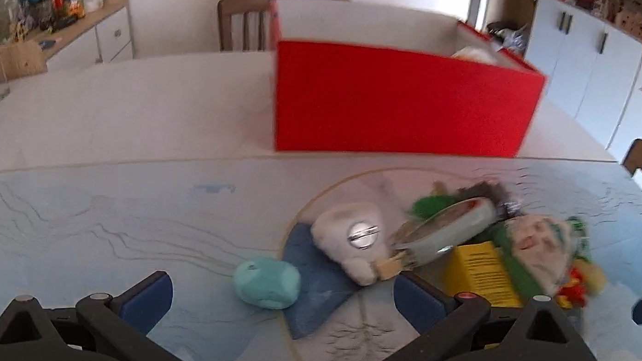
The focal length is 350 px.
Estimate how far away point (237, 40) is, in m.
1.072
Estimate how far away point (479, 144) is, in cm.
32.4
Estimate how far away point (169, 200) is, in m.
0.271
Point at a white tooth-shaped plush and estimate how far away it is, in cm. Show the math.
Location: (354, 242)
Opposite edges: (328, 210), (383, 259)
Apparent size = √((383 - 328)² + (259 - 210)²) = 74 px
True size ≈ 4.9 cm
Depth = focal length × true size / apparent size = 350 × 4.9 / 74 = 23.2 cm
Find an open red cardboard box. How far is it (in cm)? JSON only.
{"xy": [403, 106], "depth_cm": 29.3}
